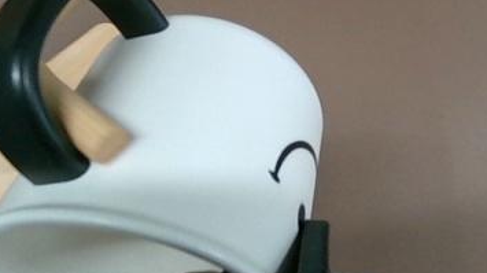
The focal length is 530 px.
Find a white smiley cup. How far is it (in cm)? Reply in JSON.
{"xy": [207, 190], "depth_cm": 12.5}
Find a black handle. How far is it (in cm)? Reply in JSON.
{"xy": [22, 128], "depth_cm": 10.9}
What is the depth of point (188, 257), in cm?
18.6
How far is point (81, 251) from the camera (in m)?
0.172
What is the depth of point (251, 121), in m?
0.146
